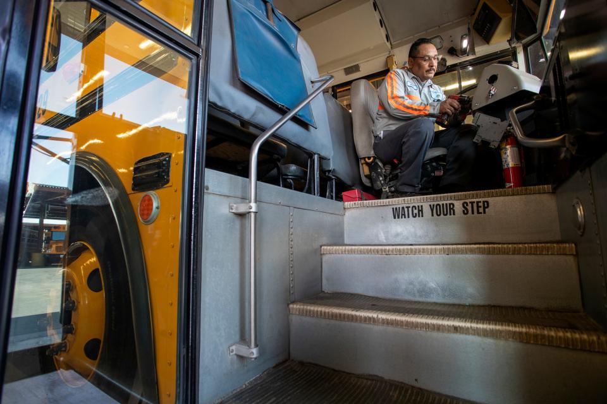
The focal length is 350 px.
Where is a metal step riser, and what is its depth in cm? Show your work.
Pixel: (459, 278)
Edge pixels: (322, 273), (578, 284)
Apparent size = sqrt((578 - 322)^2 + (284 - 273)^2) = 256 px
Actual size ≈ 74.4 cm
Depth = focal length * actual size / apparent size = 350 * 74.4 / 256 = 101.7 cm
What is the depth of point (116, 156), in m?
0.891
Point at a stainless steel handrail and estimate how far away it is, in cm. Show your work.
Pixel: (251, 211)
Edge pixels: (234, 352), (315, 79)
Apparent size = sqrt((315 - 234)^2 + (352 - 79)^2) = 285 px
Actual size ≈ 72.0 cm
Depth = focal length * actual size / apparent size = 350 * 72.0 / 285 = 88.4 cm
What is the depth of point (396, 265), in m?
1.096
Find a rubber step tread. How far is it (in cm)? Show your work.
Pixel: (459, 249)
Edge pixels: (320, 250), (575, 249)
Apparent size = sqrt((575 - 320)^2 + (250 - 249)^2) = 255 px
Actual size ≈ 73.5 cm
Depth = focal length * actual size / apparent size = 350 * 73.5 / 255 = 100.9 cm
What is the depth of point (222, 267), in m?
0.864
